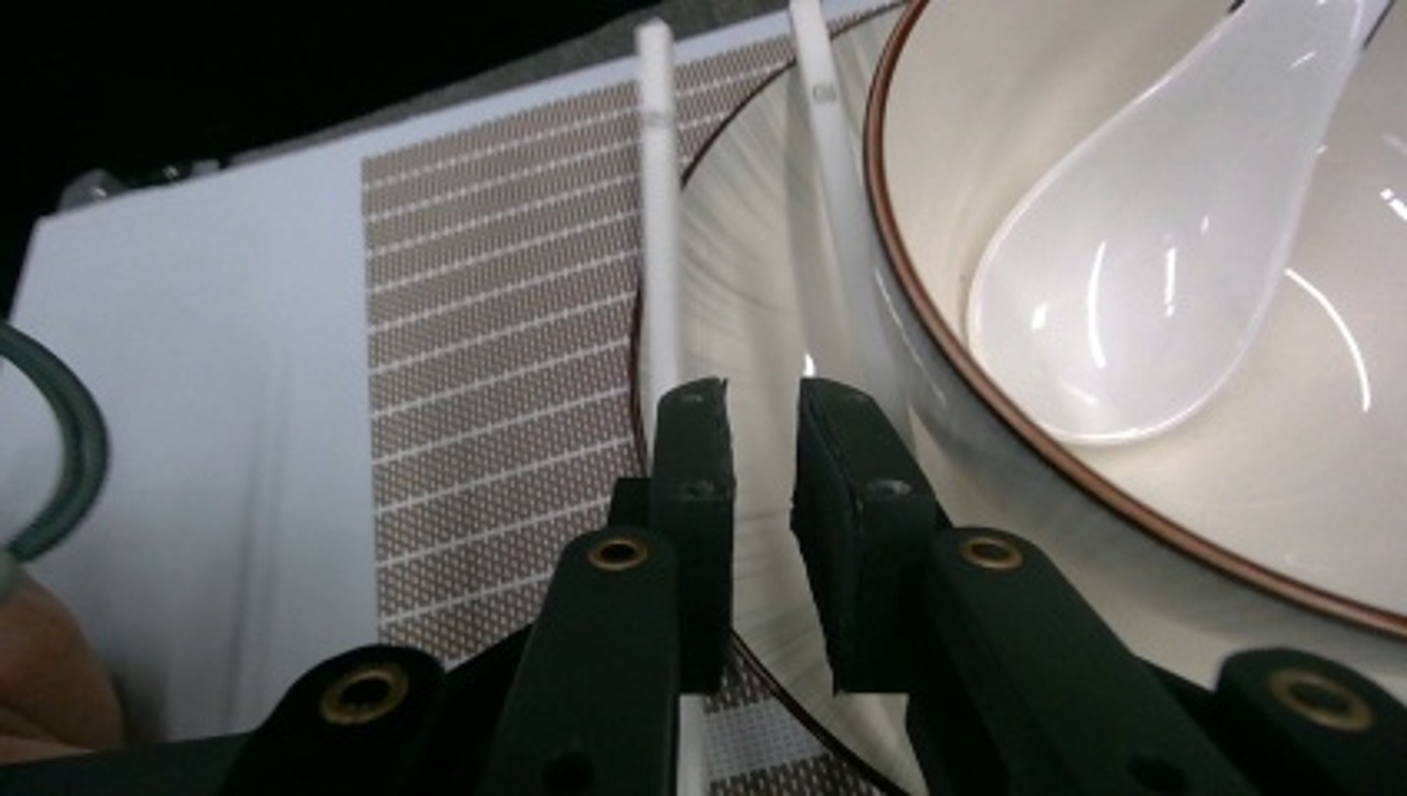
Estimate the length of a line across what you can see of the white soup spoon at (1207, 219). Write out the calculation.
Real size: about 3.7 cm
Edge pixels: (1108, 121), (1273, 285)
Size in pixels = sqrt((1273 - 1108)^2 + (285 - 121)^2) = 233 px
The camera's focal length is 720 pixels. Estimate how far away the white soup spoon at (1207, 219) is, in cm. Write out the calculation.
Distance = focal length * real size / size in pixels = 720 * 3.7 / 233 = 11.4 cm
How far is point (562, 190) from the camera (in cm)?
19.8
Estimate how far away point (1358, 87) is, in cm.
11.0
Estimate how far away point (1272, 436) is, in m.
0.120
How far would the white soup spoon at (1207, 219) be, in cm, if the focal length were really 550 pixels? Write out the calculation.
Distance = focal length * real size / size in pixels = 550 * 3.7 / 233 = 8.7 cm
